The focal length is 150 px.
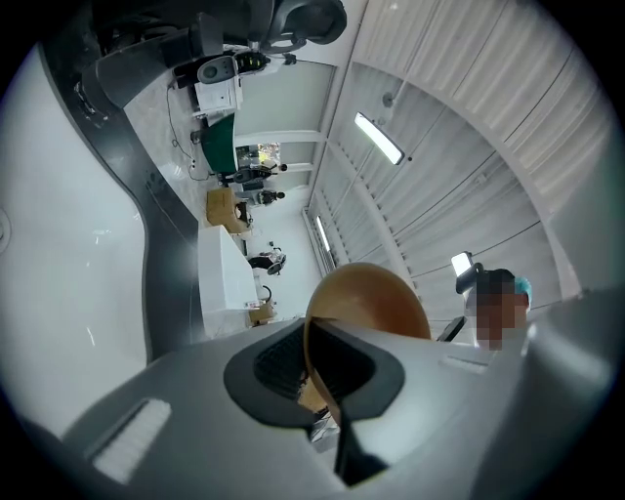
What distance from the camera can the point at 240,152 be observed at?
3.11m

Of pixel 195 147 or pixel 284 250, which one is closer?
pixel 195 147

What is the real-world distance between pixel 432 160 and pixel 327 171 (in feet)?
9.46

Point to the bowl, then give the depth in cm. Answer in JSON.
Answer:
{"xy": [377, 299], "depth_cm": 13.5}

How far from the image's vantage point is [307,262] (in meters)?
4.53

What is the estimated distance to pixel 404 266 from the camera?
2032 mm

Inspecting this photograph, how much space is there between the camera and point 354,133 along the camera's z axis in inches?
96.08

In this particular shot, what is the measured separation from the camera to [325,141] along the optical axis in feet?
10.78

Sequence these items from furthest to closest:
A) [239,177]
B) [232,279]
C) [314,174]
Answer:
1. [314,174]
2. [239,177]
3. [232,279]

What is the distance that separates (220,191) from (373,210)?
106.50 inches

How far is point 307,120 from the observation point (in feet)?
9.15

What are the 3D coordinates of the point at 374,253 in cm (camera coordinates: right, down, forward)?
(128.4, 14.3, 274.4)

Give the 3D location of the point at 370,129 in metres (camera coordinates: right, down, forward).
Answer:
(0.890, -1.688, 1.711)

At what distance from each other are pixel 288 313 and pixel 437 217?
397.9 centimetres

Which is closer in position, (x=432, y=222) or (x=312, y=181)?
(x=432, y=222)

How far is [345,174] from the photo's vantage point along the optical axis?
3.09m

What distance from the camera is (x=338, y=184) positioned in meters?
3.46

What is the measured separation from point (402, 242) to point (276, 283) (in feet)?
11.14
